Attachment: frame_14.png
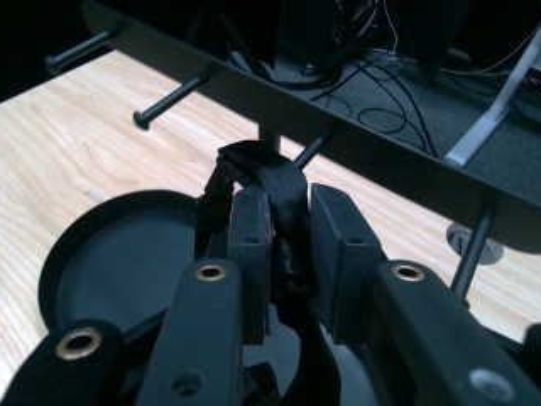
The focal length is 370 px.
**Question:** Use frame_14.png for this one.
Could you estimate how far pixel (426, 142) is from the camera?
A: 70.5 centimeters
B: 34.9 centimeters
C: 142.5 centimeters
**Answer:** C: 142.5 centimeters

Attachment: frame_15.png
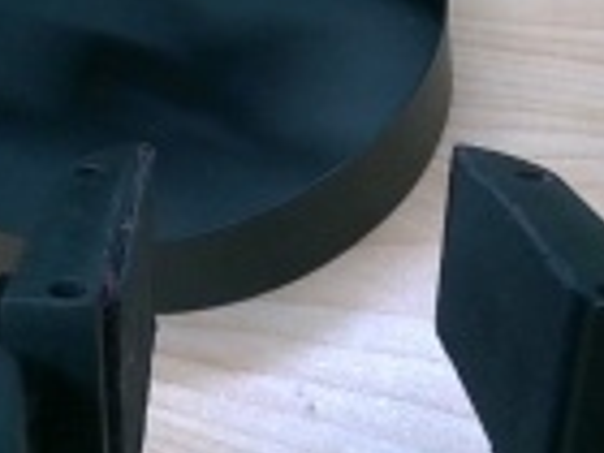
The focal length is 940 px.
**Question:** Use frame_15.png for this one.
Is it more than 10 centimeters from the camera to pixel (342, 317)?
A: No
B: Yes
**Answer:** B: Yes

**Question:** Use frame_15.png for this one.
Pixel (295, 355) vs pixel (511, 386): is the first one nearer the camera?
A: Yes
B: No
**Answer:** B: No

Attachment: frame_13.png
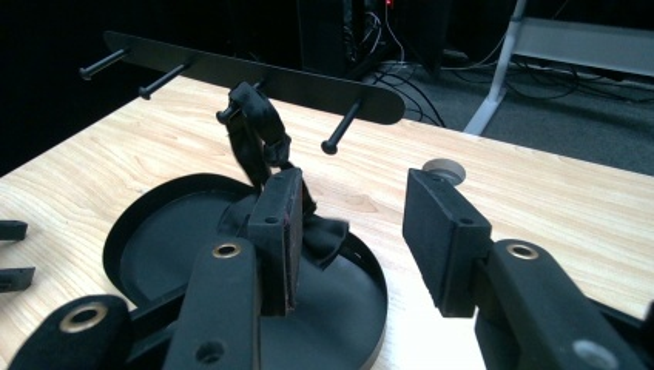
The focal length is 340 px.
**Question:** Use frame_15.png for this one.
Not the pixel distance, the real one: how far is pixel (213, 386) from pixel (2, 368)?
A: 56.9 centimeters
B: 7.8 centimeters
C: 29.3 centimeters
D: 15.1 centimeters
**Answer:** D: 15.1 centimeters

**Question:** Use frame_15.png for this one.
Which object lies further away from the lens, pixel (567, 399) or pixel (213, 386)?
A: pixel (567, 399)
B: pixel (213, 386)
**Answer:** B: pixel (213, 386)

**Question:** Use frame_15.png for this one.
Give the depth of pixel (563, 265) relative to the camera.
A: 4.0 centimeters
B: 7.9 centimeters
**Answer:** B: 7.9 centimeters

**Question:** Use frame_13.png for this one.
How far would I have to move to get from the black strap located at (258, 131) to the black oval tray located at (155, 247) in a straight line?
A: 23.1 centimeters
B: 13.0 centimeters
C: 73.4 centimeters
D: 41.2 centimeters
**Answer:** A: 23.1 centimeters

